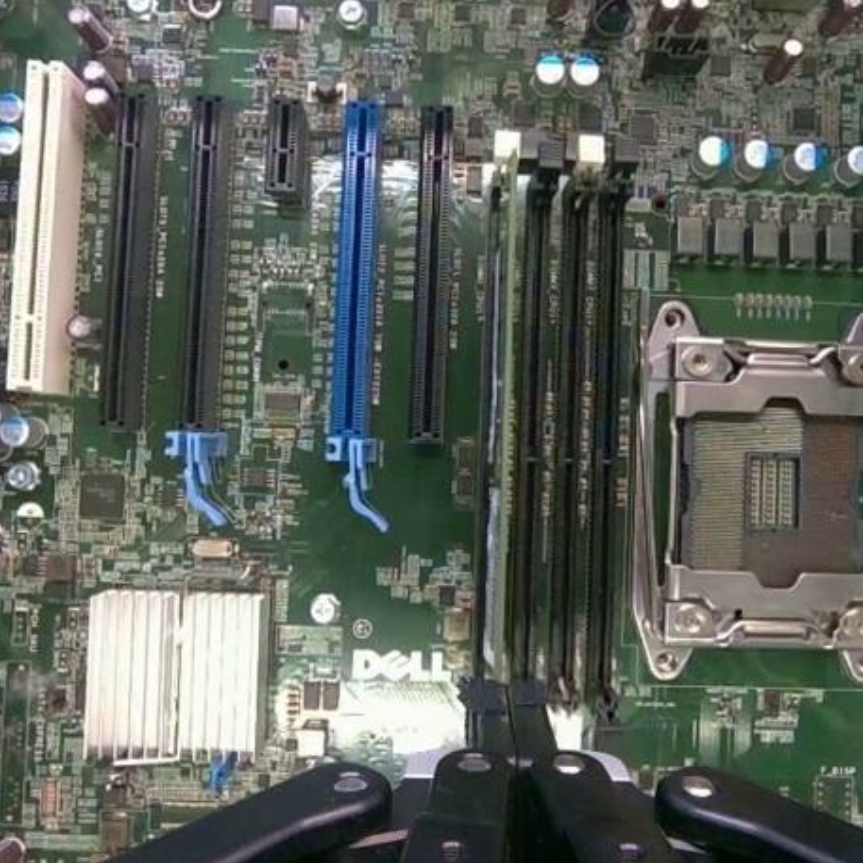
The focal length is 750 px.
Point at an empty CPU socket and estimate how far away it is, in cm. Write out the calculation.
Position in the image: (784, 476)
Opposite edges: (774, 646), (779, 342)
Span in the image = sqrt((779 - 774)^2 + (646 - 342)^2) = 304 px
Real span: about 8.4 cm
Depth = focal length * real span / span in the image = 750 * 8.4 / 304 = 20.7 cm
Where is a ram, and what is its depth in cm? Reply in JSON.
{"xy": [503, 399], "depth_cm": 20.4}
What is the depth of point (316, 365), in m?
0.206
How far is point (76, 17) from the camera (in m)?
0.195
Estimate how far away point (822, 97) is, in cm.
21.3
